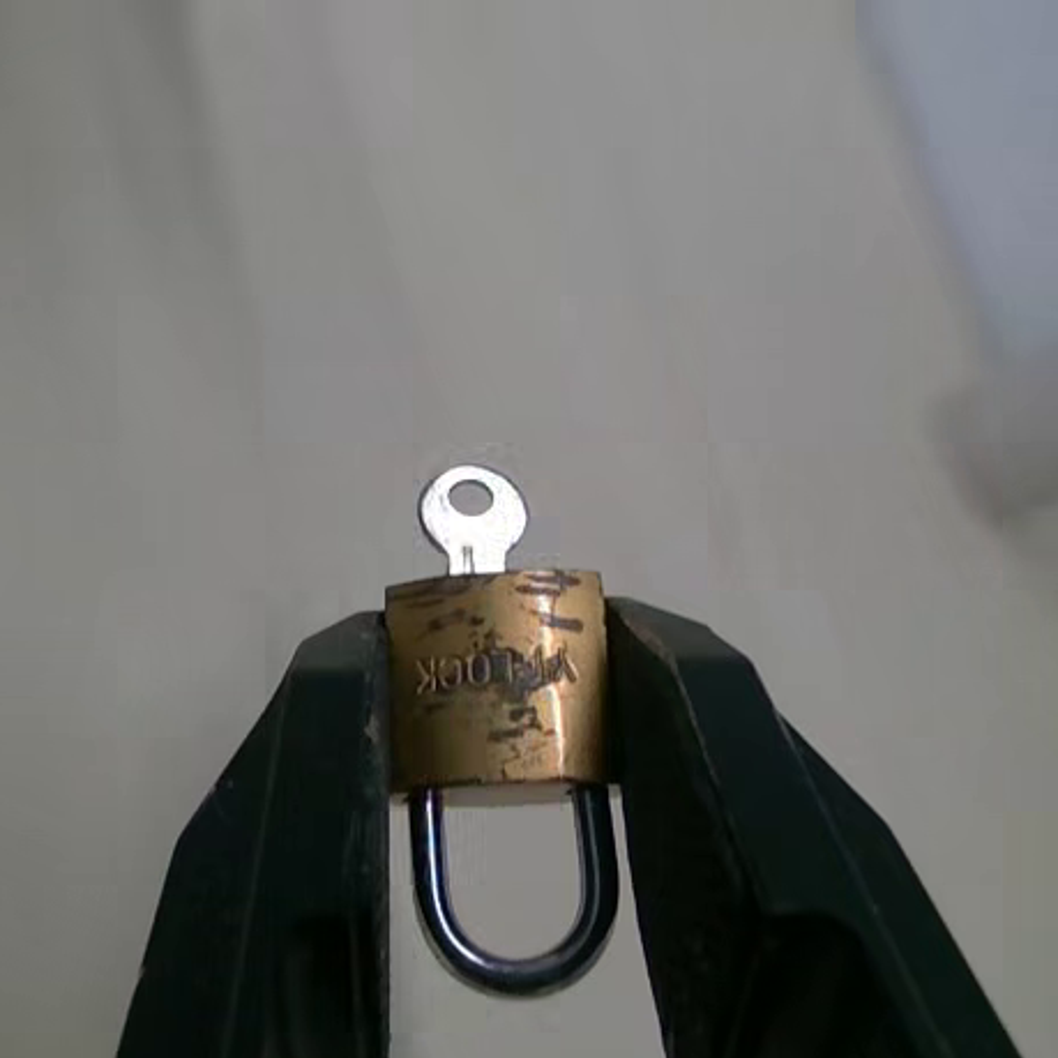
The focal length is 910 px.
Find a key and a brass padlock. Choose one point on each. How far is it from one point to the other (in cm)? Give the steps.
Key: at (466, 519), depth ≈ 10.3 cm
Brass padlock: at (496, 683), depth ≈ 8.7 cm
Difference across the image ≈ 1.6 cm
Depth difference = 10.3 - 8.7 = 1.6 cm
Distance = sqrt(difference across the image^2 + depth difference^2) = sqrt(1.6^2 + 1.6^2) = 2.3 cm
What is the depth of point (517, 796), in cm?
9.3
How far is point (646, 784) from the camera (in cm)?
8.0
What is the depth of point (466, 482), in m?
0.105
